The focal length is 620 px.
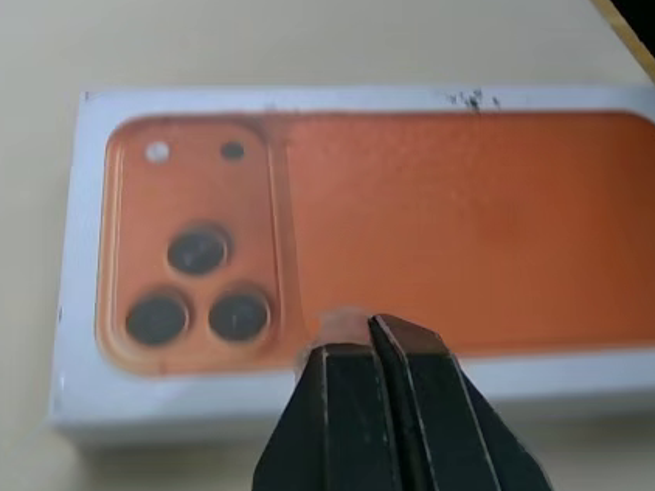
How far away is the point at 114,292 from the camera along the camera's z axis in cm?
13.1

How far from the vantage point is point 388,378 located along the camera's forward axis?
7.3cm

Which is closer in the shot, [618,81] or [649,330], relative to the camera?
[649,330]

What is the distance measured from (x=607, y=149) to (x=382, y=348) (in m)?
0.121

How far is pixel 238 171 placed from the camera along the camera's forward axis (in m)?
0.150

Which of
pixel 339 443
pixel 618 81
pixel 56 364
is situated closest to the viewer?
pixel 339 443

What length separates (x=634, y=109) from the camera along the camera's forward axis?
17.9cm

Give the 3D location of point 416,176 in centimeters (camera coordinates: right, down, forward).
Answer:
(2.2, -1.7, 15.6)

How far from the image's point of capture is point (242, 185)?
0.487 feet

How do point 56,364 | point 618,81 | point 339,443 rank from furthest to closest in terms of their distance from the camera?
point 618,81 > point 56,364 > point 339,443

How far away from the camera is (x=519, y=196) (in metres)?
0.156

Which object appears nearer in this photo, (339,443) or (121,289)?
(339,443)

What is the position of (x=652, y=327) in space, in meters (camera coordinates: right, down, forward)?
(0.074, 0.019, 0.140)

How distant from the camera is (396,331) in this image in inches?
3.19

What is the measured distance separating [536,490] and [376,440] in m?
0.017

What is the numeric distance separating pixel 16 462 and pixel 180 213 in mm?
67

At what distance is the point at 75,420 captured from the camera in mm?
119

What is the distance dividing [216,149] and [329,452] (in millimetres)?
106

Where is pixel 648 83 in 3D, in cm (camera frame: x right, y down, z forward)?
(11.0, -5.6, 21.8)

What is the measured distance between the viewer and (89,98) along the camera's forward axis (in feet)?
0.526

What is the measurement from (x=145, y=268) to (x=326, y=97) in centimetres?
6.7

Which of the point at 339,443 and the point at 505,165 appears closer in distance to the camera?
the point at 339,443
